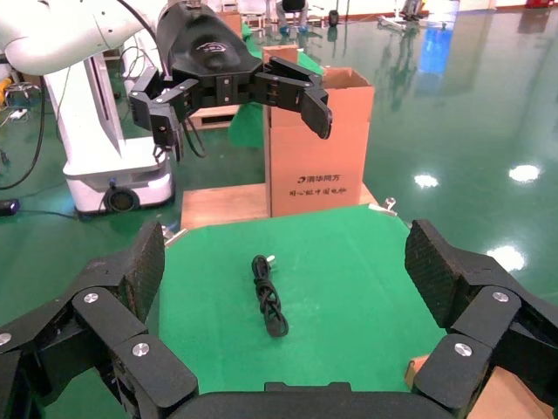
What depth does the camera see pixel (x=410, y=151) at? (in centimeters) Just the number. 273.9
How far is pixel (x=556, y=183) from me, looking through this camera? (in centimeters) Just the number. 234.5
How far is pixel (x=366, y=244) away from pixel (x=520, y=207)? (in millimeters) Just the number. 1696
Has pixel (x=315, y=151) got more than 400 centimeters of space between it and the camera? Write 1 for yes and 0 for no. 0
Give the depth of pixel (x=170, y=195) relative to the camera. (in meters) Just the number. 2.497
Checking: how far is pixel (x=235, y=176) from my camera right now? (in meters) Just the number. 2.756
